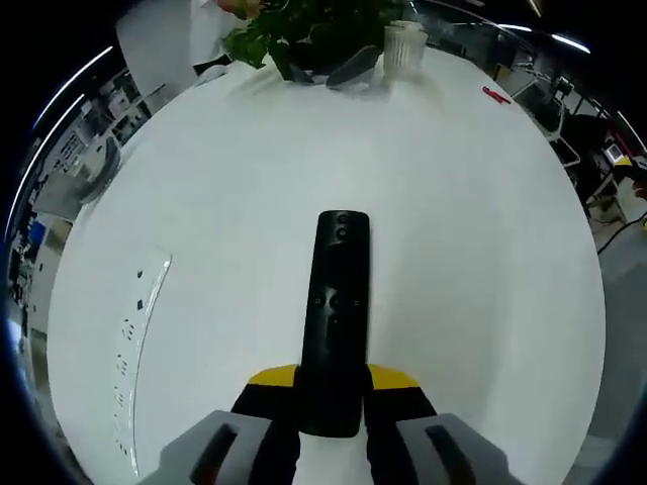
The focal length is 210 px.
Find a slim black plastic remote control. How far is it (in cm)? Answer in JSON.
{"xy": [335, 323], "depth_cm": 11.7}
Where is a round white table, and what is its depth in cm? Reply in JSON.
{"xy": [485, 253], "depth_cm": 15.3}
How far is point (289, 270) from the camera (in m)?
0.153
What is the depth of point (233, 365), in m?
0.126
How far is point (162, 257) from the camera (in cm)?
16.3
